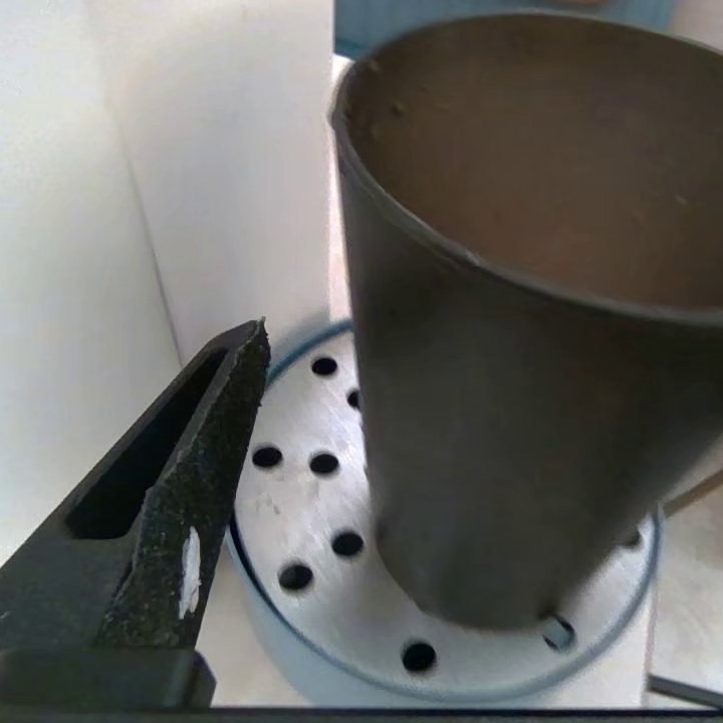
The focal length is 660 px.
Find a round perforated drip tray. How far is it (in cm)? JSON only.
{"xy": [299, 503], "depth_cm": 17.2}
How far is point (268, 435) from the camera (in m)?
0.183
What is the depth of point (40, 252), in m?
0.097
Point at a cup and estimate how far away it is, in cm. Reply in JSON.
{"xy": [570, 403], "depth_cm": 8.0}
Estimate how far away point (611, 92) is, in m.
0.119
